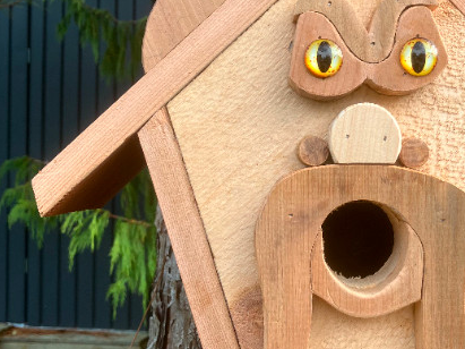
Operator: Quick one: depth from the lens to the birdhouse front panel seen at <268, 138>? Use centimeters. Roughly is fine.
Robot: 62 centimeters
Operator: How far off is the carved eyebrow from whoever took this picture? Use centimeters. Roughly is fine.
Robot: 62 centimeters
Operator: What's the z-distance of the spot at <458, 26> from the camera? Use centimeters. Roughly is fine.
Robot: 64 centimeters
